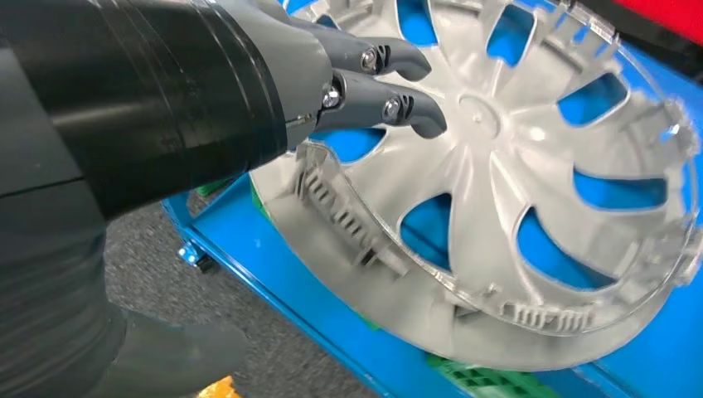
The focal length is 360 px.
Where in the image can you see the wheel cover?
(515, 182)

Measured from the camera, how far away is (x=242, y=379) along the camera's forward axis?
0.952 meters
